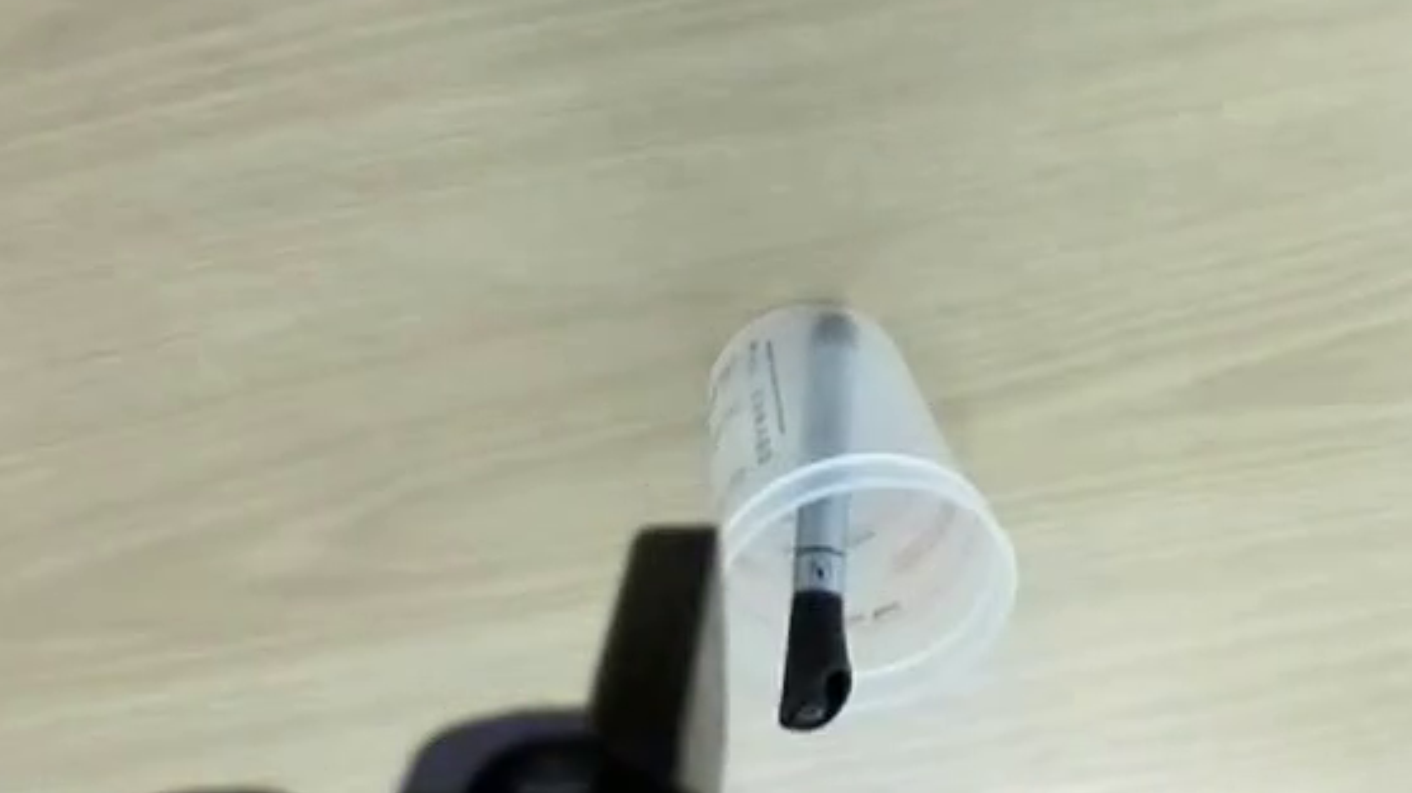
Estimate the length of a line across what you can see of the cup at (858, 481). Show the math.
Physical size ≈ 12.8 cm
Endpoints: (842, 307), (881, 708)
Apparent size = √((881 − 842)² + (708 − 307)²) = 403 px
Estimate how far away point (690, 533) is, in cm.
15.1
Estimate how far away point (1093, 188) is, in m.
0.60
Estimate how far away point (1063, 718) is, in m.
0.75
